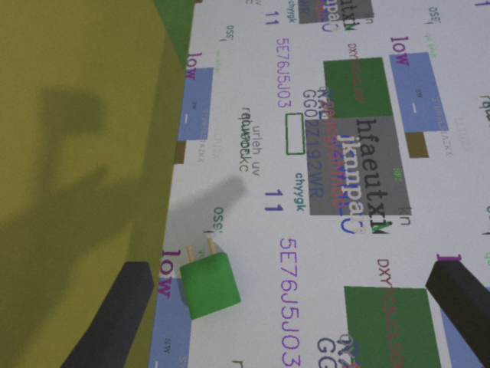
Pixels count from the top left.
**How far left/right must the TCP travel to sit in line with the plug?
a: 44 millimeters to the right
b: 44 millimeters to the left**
b

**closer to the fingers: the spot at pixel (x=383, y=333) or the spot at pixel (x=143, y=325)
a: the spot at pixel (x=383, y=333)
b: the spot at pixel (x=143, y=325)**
a

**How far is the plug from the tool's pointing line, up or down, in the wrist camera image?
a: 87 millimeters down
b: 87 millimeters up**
a

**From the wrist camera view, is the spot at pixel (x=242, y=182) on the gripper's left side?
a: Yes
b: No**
a

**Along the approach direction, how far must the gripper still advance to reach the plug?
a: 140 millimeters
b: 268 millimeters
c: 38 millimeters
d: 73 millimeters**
d

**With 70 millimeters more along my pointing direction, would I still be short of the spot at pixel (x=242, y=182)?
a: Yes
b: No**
a

